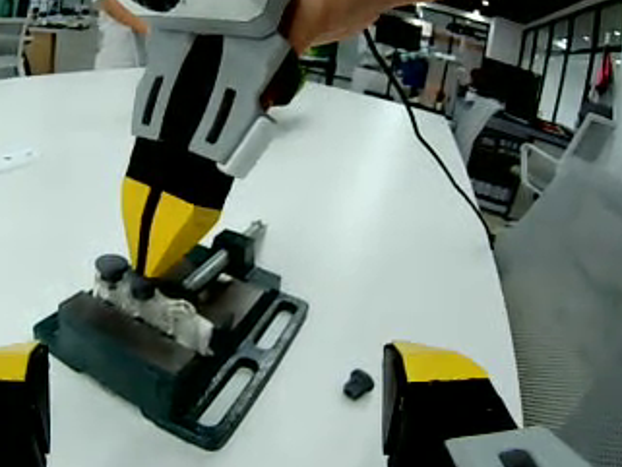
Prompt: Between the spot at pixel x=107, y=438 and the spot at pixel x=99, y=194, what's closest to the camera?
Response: Pretty sure it's the spot at pixel x=107, y=438.

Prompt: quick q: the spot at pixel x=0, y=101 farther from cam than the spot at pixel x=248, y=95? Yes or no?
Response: yes

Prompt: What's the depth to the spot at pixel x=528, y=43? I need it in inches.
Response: It's roughly 221.0 inches from the lens.

